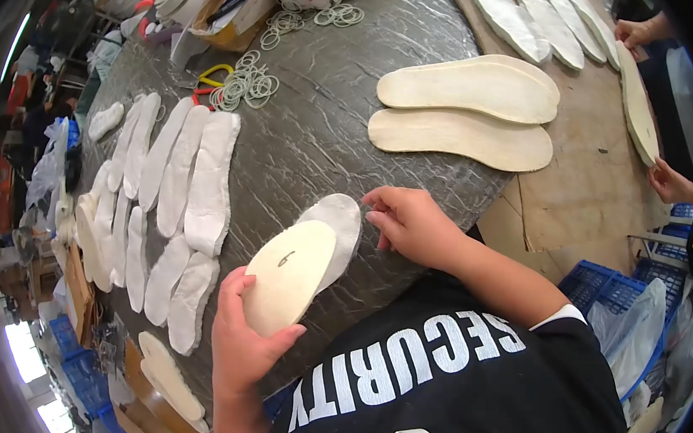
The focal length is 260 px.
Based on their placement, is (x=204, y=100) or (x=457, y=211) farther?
(x=204, y=100)

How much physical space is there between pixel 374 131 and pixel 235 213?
26.6 centimetres

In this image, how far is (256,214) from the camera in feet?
1.346

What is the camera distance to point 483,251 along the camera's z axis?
248mm

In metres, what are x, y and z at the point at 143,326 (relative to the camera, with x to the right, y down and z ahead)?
(-0.552, 0.293, 0.500)

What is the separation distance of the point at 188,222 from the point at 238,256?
12.0cm

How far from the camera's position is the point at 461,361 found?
7.54 inches

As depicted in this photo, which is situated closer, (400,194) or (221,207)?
(400,194)

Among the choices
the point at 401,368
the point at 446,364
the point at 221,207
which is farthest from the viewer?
the point at 221,207

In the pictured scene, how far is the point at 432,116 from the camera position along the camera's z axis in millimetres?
332

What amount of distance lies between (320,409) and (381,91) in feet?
1.334

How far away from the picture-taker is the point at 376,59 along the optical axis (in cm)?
35.5

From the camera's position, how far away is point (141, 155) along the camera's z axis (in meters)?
0.468

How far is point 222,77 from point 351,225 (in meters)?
0.411

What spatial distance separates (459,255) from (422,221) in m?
0.053

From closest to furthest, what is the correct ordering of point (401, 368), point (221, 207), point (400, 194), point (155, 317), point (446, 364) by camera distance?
point (446, 364), point (401, 368), point (400, 194), point (221, 207), point (155, 317)

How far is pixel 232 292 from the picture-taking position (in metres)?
0.247

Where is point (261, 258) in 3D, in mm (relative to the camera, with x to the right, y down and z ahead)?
(-102, 50, 297)

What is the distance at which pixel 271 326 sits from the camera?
0.264 meters

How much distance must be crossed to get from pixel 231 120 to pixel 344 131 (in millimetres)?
209

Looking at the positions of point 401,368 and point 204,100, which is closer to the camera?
point 401,368

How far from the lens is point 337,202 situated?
1.192ft

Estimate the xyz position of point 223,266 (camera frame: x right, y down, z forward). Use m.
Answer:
(-0.223, 0.089, 0.430)
